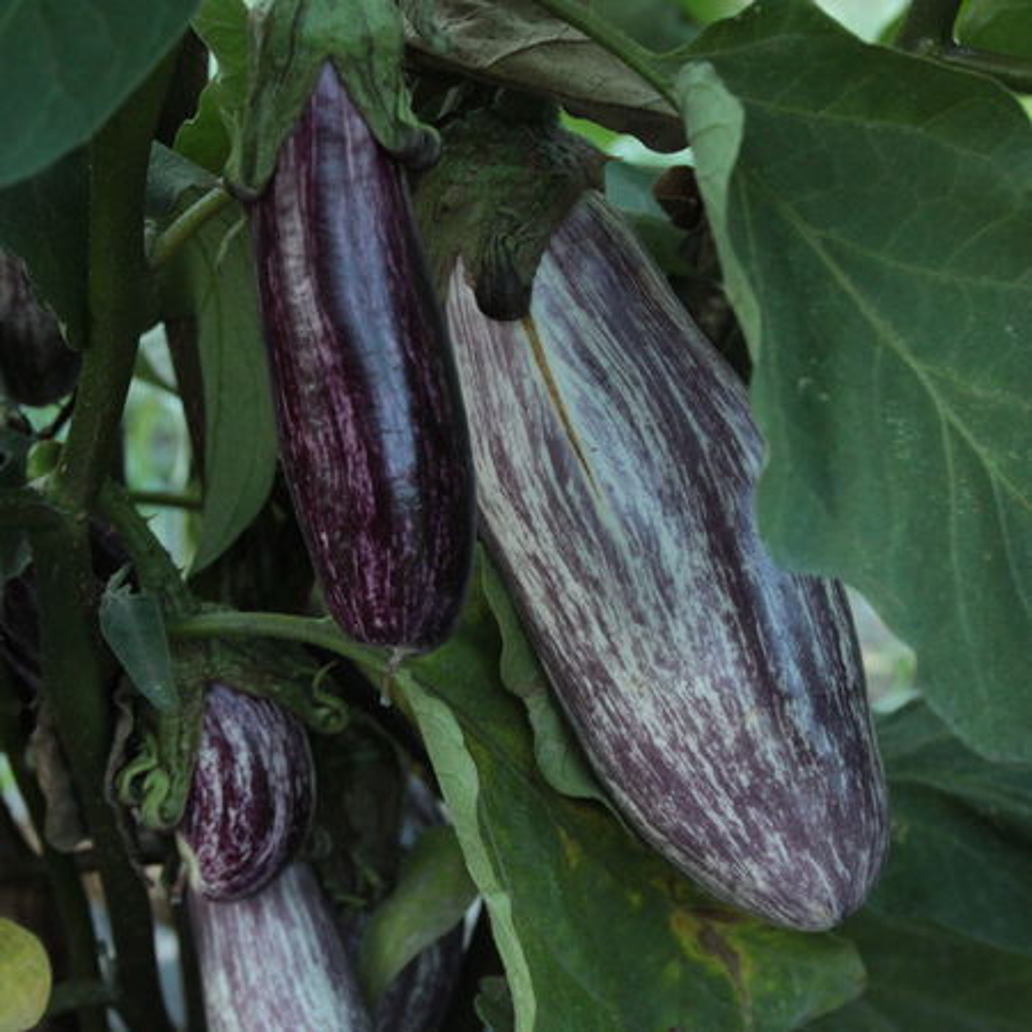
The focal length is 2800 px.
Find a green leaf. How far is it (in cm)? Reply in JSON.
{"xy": [230, 381], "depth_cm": 81.8}
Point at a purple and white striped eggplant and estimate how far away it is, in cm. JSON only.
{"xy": [668, 585], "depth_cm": 67.3}
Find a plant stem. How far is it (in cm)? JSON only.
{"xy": [111, 290], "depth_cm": 66.4}
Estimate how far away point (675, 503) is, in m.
0.675
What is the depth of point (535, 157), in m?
0.693
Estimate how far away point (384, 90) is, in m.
0.598
